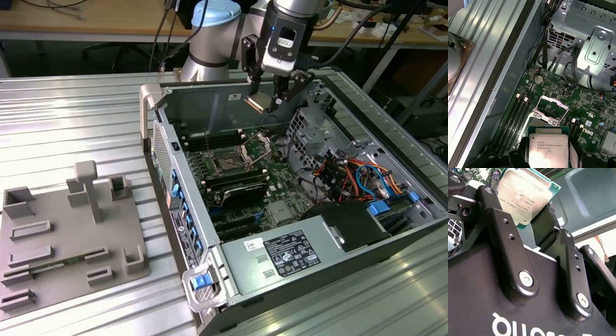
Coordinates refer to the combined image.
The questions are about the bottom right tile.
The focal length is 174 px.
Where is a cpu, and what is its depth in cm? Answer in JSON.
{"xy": [524, 192], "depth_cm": 14.3}
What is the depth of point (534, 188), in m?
0.14
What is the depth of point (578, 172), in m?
0.29
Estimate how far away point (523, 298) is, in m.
0.06
